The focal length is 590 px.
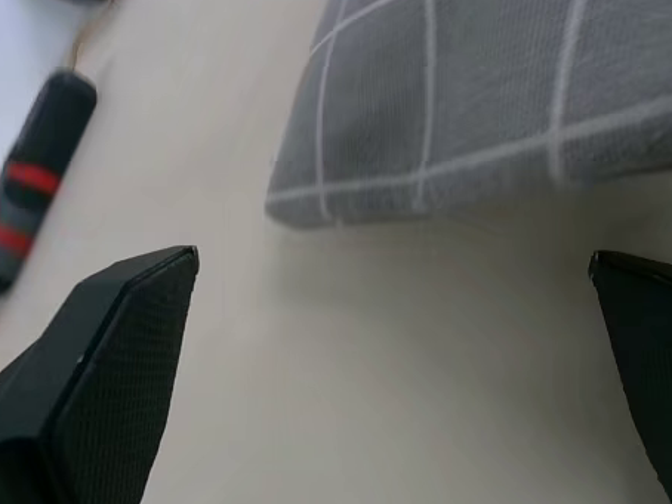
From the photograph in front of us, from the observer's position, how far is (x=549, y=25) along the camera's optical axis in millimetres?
76

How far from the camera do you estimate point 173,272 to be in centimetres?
9.1

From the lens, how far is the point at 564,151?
0.234 ft

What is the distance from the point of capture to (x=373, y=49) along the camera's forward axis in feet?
0.382

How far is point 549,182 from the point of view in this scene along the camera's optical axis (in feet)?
0.250

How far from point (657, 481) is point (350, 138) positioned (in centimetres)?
8.0

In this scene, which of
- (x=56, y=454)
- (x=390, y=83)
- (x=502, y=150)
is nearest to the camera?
(x=56, y=454)

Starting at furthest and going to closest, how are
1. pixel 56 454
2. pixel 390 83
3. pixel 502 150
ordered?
1. pixel 390 83
2. pixel 502 150
3. pixel 56 454

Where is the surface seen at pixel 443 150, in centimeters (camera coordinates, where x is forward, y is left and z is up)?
(9.3, -1.7, 1.6)

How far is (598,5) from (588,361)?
2.14 inches

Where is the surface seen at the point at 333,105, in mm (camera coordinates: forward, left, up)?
(126, 1, 32)

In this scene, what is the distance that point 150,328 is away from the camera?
79 mm

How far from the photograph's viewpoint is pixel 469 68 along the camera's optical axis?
91mm

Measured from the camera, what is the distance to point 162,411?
3.30 inches

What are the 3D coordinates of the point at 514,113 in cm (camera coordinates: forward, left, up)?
(7.9, -2.4, 1.9)

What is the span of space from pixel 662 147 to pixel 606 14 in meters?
0.020

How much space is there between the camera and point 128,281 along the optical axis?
7.6 cm

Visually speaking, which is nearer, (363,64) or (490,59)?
(490,59)

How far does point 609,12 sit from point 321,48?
0.263ft

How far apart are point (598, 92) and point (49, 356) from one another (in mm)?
70

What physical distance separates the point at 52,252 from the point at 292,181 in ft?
0.995

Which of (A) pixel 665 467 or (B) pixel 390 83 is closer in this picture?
(A) pixel 665 467
